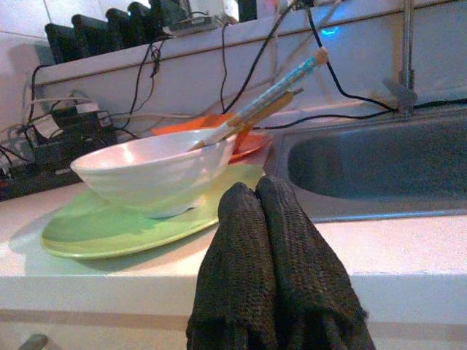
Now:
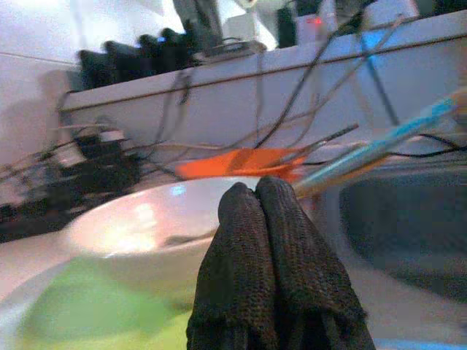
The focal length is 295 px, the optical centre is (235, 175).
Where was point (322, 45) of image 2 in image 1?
[278, 19]
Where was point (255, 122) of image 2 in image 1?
[221, 91]
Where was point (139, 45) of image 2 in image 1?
[107, 19]
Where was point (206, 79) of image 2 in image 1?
[175, 52]
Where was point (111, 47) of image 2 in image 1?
[79, 20]
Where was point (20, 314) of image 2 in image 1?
[35, 239]
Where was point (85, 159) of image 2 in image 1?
[62, 130]
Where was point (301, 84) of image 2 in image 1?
[261, 55]
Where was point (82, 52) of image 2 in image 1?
[49, 26]
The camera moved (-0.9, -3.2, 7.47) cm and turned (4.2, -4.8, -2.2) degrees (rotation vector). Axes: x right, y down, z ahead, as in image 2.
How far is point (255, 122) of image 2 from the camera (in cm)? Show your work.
Match in image 1: (221, 91)
Lens distortion: small
With the camera's turn undone = (221, 91) rotated by (-4.2, 4.8, 2.2) degrees = (249, 114)
Disparity in y = 114 − 122 = -8 px, too small to triangulate
Estimated depth ≈ 60.1 cm
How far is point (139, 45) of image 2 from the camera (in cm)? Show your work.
Match in image 1: (107, 19)
Lens distortion: small
With the camera's turn undone = (107, 19) rotated by (-4.2, 4.8, 2.2) degrees = (144, 46)
Disparity in x = 144 − 139 = 5 px, too small to triangulate
Estimated depth ≈ 71.3 cm
